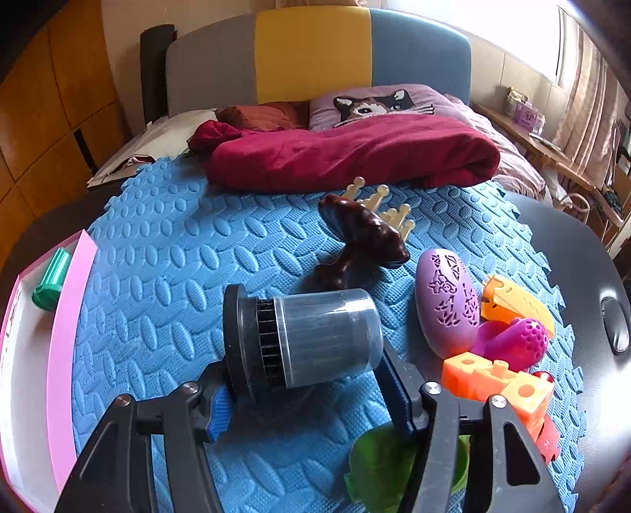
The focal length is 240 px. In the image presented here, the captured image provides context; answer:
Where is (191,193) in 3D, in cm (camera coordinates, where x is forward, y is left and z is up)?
(23.8, 13.4, 9.2)

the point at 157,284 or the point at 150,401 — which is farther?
the point at 157,284

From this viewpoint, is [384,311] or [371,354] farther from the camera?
[384,311]

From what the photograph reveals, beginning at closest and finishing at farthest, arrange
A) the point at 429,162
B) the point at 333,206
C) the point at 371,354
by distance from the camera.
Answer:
the point at 371,354
the point at 333,206
the point at 429,162

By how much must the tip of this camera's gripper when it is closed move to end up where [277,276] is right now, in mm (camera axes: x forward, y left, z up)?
(39, 24, 35)

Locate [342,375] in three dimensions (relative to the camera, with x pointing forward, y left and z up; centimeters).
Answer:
(9.8, -1.4, -4.3)

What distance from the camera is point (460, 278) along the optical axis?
0.13 meters

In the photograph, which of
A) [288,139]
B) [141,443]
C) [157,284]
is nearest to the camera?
[141,443]

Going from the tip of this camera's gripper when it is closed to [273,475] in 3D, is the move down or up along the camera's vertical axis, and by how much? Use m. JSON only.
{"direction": "down", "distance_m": 0.068}

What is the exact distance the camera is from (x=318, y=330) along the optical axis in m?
0.10

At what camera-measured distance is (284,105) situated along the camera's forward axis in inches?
24.16

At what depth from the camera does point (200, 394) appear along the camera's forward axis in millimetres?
72

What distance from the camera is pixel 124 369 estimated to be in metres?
0.12

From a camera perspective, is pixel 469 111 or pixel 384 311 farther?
pixel 469 111

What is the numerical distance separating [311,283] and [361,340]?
0.07 m

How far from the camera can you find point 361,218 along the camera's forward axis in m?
0.12

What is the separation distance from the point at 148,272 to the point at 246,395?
0.494ft

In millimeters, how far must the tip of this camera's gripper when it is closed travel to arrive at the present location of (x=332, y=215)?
71

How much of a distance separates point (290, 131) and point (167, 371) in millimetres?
306

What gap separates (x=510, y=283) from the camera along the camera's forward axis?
131 mm

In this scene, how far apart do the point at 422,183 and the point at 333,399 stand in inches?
8.73

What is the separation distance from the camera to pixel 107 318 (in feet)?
0.48

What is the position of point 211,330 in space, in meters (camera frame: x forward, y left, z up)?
(0.144, 0.064, -0.036)

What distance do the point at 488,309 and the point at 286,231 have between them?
6.66 inches

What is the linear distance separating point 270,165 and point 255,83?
68.8cm

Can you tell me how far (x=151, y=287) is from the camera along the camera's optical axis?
0.16m

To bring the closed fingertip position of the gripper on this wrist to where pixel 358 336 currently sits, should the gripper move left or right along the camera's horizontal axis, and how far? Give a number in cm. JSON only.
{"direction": "right", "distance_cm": 1.8}
